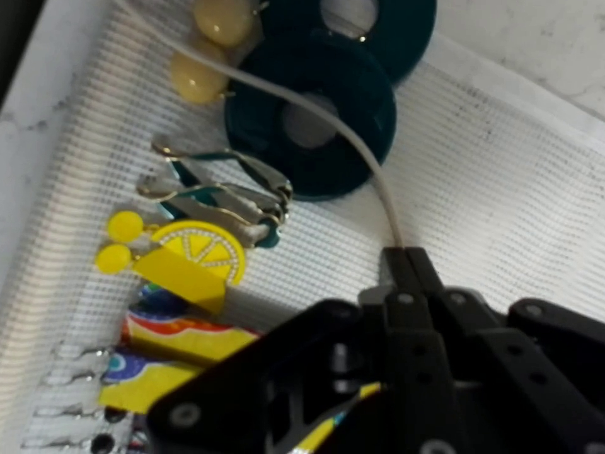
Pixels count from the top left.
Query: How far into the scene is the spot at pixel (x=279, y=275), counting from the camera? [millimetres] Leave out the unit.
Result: 173
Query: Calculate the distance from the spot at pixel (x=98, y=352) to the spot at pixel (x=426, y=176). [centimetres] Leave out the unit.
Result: 13.7
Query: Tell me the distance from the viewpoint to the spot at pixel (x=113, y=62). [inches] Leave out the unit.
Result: 5.9
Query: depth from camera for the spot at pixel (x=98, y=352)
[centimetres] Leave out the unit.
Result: 17.4
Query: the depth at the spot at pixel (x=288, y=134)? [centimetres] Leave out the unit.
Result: 15.8
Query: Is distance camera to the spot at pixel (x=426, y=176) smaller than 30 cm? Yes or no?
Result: Yes
